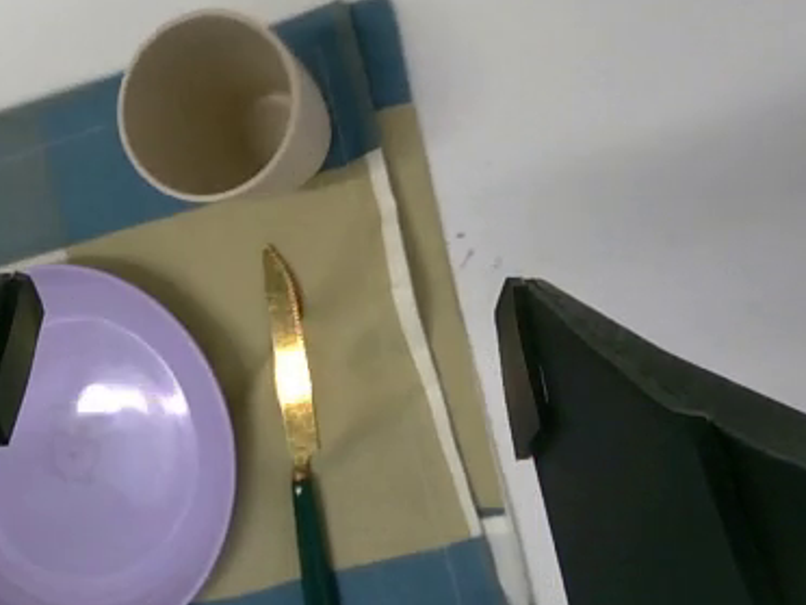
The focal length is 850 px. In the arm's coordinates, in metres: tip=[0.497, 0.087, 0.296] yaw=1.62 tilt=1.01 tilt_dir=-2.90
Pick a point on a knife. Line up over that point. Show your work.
Knife: pixel (295, 430)
Spot straight below the gripper: (463, 289)
Error right in the picture ≈ -0.083 m
Error up in the picture ≈ -0.070 m
Picture right, in the arm's axes = (cos(yaw), sin(yaw)) = (cos(1.62), sin(1.62)) = (-0.049, 0.999)
Picture up, in the arm's axes = (-sin(yaw), cos(yaw)) = (-0.999, -0.049)
Move = error right × picture right + error up × picture up = -0.083 × (-0.049, 0.999) + (-0.070) × (-0.999, -0.049) = (0.074, -0.079) m
Goal = tip + move = (0.497, 0.087) + (0.074, -0.079) = (0.571, 0.008) m
Length of the move = √(0.074² + (-0.079)²) = 0.108 m
Lined up before the move (within 0.02 m)? 0.108 ≥ 0.02, so no
